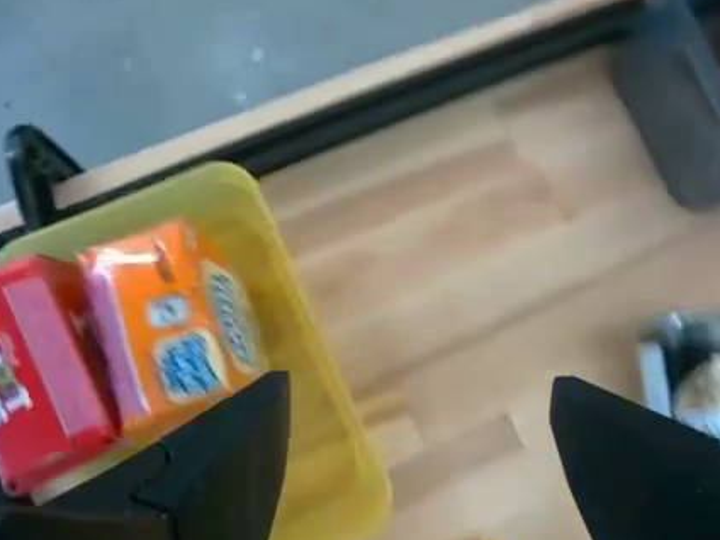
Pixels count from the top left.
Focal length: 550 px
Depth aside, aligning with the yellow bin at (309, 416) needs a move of 5cm left and 11cm down.
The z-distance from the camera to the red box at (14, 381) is 18cm.
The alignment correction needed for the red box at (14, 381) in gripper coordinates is 13cm left and 3cm down.
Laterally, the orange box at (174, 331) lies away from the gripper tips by 8cm left.
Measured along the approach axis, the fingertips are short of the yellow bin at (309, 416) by 17cm.
